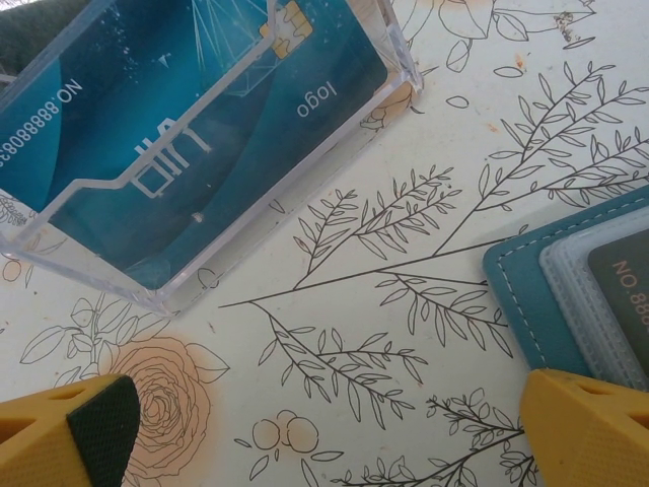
how much farther is the point at (475, 425) compared to the point at (77, 434)
Report lengths in mm.
Answer:
around 24 mm
In this picture, how far from the camera is the point at (552, 169)? Report lengths in mm.
Answer:
around 103 mm
What's the depth of the point at (372, 440) in this frame? Report lengths in mm.
Answer:
around 103 mm
If I'm looking through this camera, how far away is the point at (467, 160)? Report lengths in mm.
Answer:
around 110 mm
What's the distance between the point at (77, 434) and the point at (545, 338)? Report lengths in mm.
Answer:
around 102 mm
distance camera the point at (201, 472)
Report lengths in mm.
Answer:
around 114 mm
Depth estimate for the point at (545, 338), please. Report lengths in mm.
Answer:
around 94 mm
